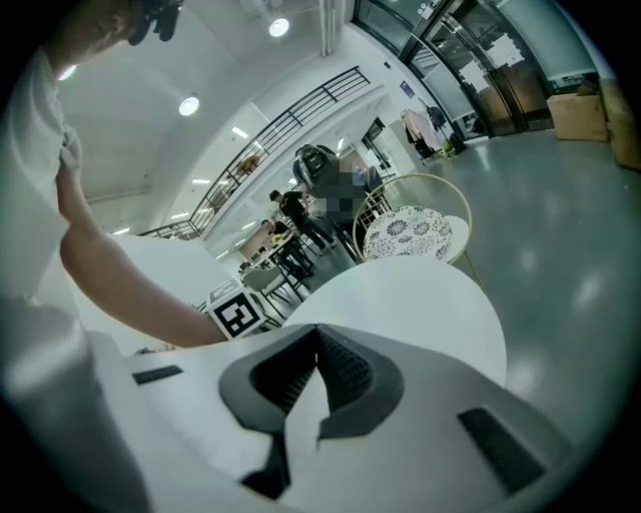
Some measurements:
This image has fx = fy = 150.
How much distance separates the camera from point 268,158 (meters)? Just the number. 3.674
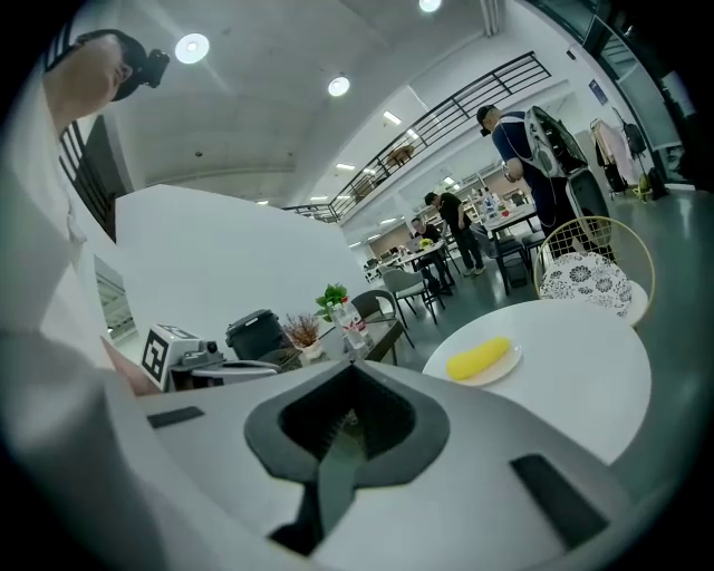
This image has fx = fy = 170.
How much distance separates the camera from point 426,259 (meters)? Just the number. 2.601
